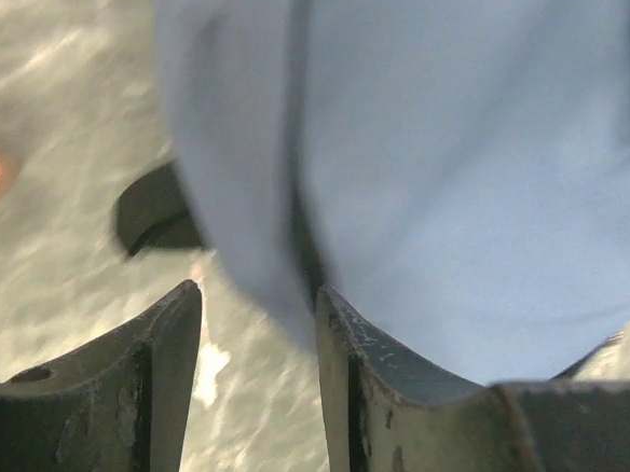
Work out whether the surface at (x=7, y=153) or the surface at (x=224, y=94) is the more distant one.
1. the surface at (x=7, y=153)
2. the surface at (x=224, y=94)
1
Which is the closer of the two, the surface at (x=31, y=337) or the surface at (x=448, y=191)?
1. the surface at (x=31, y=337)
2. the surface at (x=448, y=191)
2
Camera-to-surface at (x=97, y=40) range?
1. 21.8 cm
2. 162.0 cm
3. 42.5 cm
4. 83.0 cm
1
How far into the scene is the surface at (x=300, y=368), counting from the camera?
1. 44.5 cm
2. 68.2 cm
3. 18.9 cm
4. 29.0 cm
4
